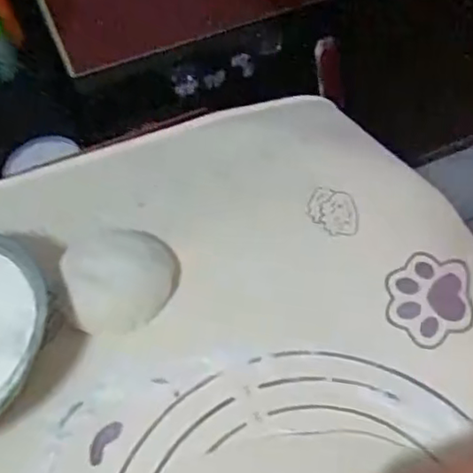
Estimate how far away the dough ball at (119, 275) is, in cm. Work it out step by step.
Opposite edges: (60, 277), (180, 277)
Real size: about 9.1 cm
Size in pixels = 180 - 60 = 120 px
Focal length: about 630 px
Distance from the camera = focal length * real size / size in pixels = 630 * 9.1 / 120 = 47.8 cm
